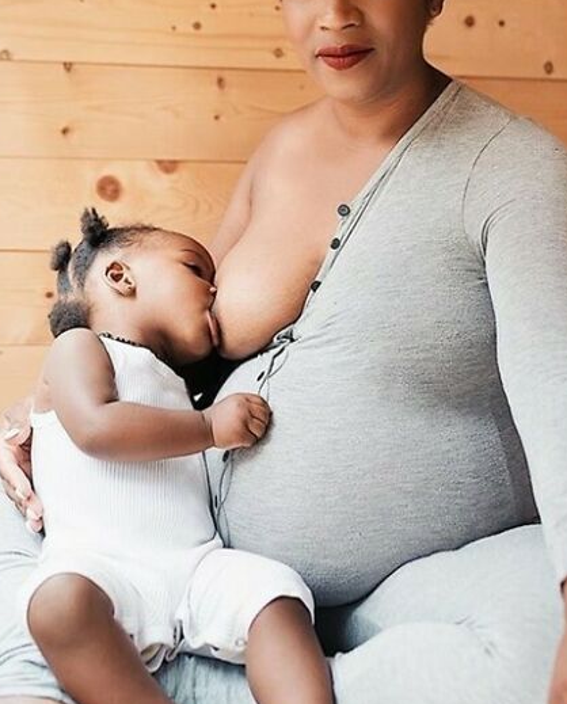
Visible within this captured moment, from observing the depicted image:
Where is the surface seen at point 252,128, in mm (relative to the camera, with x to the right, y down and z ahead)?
(-50, -364, 2183)

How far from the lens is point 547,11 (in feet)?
7.43

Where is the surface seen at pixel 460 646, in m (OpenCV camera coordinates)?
(0.15, 0.25, 1.18)

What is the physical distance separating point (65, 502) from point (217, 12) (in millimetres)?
1041

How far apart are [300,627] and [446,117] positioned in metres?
0.55

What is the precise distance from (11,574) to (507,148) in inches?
26.8

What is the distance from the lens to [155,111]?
215 centimetres

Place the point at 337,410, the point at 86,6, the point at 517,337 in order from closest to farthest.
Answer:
1. the point at 517,337
2. the point at 337,410
3. the point at 86,6

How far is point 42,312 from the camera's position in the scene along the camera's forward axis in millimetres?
2158

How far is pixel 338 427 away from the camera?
1.38 meters

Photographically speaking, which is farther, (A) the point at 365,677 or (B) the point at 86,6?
(B) the point at 86,6

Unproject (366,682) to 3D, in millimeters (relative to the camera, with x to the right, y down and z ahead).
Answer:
(75, 296, 1220)

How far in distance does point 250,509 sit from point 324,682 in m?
0.25

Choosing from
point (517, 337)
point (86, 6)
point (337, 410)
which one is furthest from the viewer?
point (86, 6)

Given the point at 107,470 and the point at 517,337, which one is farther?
the point at 107,470

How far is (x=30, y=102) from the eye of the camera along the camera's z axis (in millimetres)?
2117

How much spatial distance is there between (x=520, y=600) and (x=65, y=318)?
652 millimetres

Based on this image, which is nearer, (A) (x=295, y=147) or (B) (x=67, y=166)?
(A) (x=295, y=147)

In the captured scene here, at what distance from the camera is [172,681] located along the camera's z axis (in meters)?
1.36

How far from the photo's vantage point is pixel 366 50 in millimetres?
1420

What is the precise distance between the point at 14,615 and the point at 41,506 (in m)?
0.17

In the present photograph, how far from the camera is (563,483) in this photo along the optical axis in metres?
1.04

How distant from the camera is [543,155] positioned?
4.33 feet
